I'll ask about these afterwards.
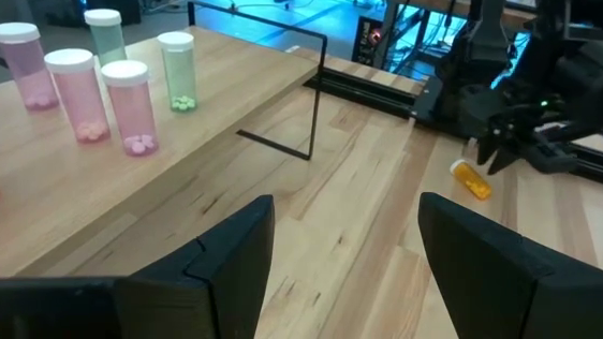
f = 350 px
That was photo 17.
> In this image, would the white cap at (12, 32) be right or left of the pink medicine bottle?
left
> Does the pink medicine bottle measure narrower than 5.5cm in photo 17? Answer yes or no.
yes
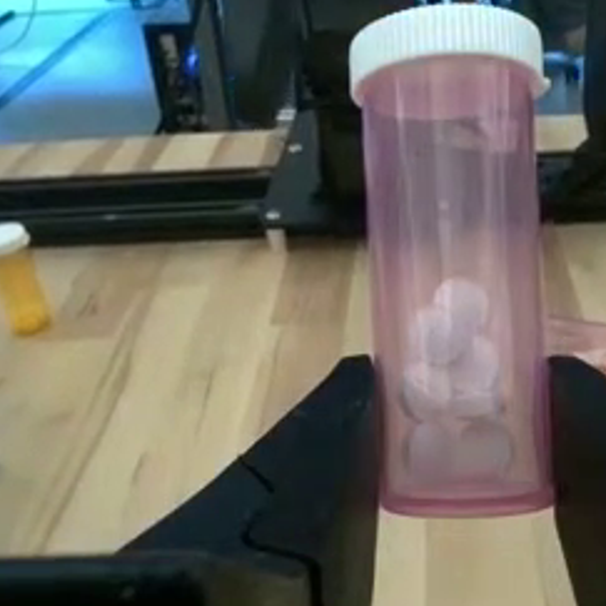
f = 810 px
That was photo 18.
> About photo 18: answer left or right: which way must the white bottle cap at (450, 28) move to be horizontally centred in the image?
left
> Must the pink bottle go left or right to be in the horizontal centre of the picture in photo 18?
left
